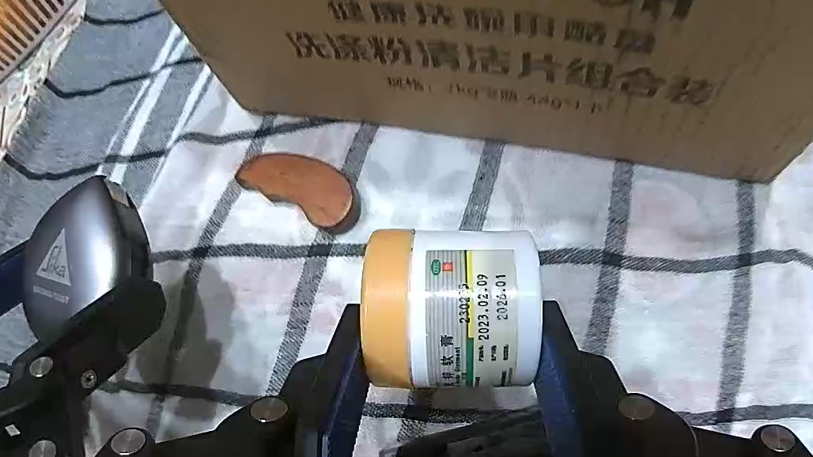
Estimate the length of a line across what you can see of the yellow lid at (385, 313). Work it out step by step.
Actual size ≈ 3.5 cm
Opposite edges: (385, 385), (387, 229)
Size in pixels = sqrt((387 - 385)^2 + (385 - 229)^2) = 156 px
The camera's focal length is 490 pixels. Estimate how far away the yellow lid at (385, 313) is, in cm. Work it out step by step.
Depth = focal length * actual size / size in pixels = 490 * 3.5 / 156 = 11.0 cm
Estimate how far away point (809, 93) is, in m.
0.11
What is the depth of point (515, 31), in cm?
12.3
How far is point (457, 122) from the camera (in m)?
0.18
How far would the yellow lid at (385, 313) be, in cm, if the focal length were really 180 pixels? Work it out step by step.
Depth = focal length * actual size / size in pixels = 180 * 3.5 / 156 = 4.0 cm
